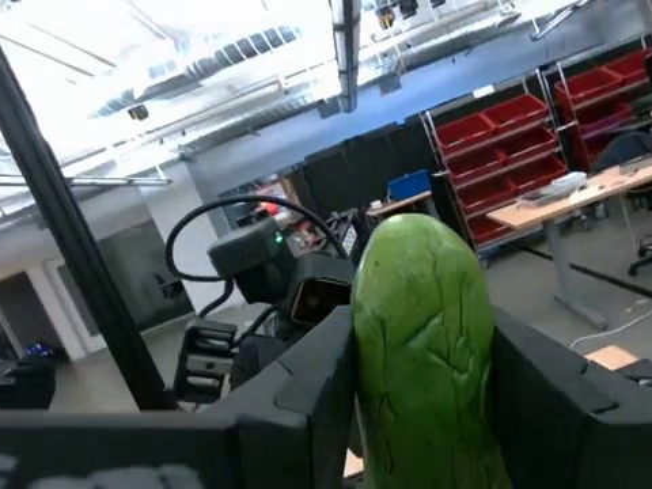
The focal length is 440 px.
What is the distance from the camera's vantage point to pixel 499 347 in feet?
0.273

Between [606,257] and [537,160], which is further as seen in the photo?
[537,160]

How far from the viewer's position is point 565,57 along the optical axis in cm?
440.4

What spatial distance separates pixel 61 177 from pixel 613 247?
12.722ft

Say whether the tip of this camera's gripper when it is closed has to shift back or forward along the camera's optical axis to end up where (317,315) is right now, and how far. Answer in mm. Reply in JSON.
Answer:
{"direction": "forward", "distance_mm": 235}

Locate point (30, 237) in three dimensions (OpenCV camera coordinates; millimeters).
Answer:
(-3246, -81, 5197)

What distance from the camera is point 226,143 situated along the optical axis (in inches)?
209.57

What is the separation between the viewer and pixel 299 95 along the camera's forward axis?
4.733 meters

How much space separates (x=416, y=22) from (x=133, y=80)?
108.41 inches

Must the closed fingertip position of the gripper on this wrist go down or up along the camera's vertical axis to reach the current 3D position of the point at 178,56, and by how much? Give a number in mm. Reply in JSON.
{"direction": "up", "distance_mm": 1573}

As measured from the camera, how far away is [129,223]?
5.578 metres

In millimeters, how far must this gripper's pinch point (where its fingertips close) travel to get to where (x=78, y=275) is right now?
635

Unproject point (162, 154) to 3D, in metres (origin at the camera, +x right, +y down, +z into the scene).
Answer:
(-1.829, -1.019, 5.178)

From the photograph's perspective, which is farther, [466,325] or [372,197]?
[372,197]

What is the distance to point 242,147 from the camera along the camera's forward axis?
210.43 inches

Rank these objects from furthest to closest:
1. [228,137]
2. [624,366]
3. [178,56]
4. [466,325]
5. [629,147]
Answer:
[228,137]
[178,56]
[629,147]
[624,366]
[466,325]

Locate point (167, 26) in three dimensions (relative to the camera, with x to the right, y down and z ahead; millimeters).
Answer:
(-1234, -1718, 3601)

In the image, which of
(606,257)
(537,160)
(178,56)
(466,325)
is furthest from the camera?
(537,160)

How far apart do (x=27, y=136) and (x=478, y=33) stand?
16.719ft

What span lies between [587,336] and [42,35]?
416.0 centimetres

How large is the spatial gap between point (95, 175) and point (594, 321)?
495.4 cm

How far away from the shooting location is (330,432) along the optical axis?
72mm

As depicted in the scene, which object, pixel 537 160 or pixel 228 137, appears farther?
pixel 228 137

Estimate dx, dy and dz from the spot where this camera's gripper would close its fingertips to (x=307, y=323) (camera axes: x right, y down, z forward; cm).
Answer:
(-3.5, 4.2, 23.2)

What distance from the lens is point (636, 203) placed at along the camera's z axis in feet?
10.099

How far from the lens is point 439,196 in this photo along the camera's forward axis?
4289 millimetres

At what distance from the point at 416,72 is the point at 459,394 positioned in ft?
17.720
